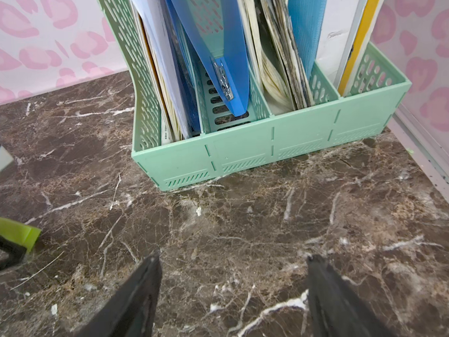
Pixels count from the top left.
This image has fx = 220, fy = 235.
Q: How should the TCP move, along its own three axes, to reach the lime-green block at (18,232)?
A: It's 26.7cm to the left, 12.6cm down and 13.1cm forward.
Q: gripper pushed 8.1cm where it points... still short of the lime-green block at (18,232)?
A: yes
